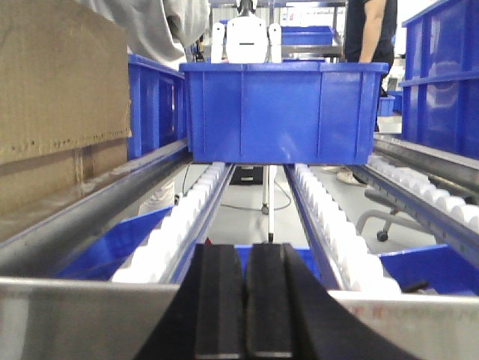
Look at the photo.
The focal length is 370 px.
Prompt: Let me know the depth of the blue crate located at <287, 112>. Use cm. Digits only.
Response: 63.6

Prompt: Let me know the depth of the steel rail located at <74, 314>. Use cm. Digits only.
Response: 17.4

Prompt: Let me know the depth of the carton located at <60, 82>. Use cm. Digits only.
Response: 35.9

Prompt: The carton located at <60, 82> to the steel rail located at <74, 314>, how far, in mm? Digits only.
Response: 256

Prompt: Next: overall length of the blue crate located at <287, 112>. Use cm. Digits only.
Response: 34.2

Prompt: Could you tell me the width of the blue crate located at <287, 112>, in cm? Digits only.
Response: 17.3

